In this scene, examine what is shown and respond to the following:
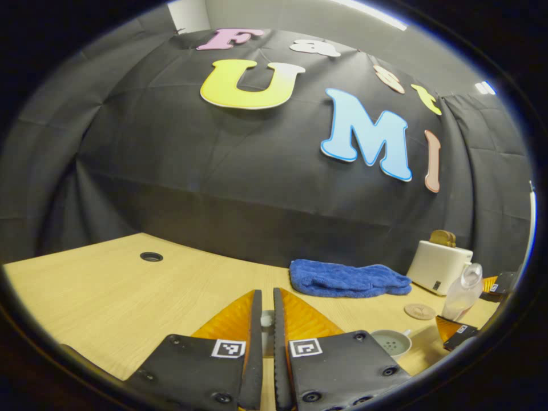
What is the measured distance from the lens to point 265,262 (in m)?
0.505

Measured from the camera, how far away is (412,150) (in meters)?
0.533

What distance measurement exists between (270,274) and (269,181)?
0.920 feet

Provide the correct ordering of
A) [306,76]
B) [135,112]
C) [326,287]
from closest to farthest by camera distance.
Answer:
[326,287] < [135,112] < [306,76]

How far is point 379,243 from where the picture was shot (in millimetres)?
525

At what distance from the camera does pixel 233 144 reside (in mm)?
486

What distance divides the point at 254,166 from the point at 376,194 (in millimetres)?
394

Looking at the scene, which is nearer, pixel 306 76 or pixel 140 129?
pixel 140 129

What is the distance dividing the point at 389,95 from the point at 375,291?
849mm

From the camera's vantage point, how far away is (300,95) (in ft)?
1.664

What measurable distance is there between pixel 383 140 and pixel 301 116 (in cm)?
30.6

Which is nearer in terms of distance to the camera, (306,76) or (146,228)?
(146,228)

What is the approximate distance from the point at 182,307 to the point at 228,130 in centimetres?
50.6

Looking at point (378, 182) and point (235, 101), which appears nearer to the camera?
point (235, 101)

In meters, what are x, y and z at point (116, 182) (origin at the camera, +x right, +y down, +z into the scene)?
(-0.514, -0.090, 0.427)

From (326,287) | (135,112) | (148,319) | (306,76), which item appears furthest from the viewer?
(306,76)

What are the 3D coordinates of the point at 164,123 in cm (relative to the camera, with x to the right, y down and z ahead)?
(-33.6, -29.8, 44.1)

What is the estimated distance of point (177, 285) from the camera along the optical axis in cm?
25.7

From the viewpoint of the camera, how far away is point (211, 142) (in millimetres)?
475

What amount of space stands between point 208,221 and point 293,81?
61.1cm

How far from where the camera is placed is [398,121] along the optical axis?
530 millimetres

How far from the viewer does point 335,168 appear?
20.17 inches

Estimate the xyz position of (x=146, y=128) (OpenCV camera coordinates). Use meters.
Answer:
(-0.402, -0.286, 0.432)
